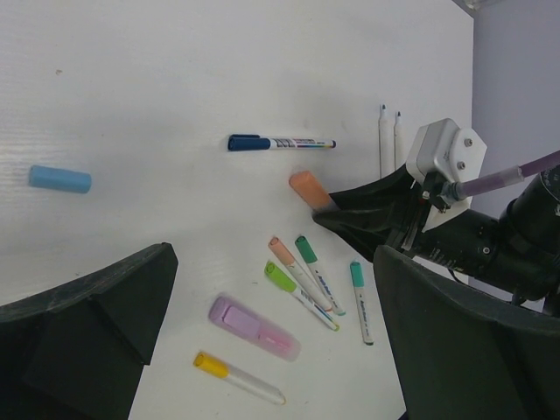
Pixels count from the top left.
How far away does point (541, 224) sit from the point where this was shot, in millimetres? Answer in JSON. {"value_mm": 236}
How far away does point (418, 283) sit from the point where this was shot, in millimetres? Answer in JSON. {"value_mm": 100}
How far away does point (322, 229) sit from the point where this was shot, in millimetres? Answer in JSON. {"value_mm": 386}
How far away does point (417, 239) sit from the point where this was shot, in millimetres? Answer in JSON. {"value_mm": 268}
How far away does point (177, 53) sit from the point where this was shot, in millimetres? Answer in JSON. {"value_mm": 256}
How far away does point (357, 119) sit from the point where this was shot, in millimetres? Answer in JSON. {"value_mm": 422}
